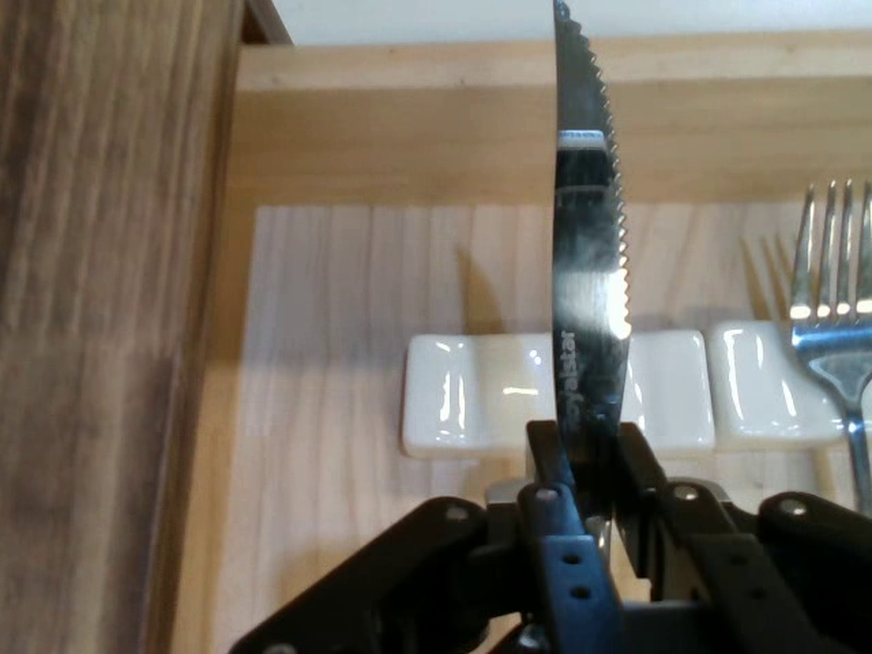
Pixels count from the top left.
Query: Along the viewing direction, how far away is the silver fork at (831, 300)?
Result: 27.2 cm from the camera.
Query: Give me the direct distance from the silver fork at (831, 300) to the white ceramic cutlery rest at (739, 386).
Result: Around 4.0 cm.
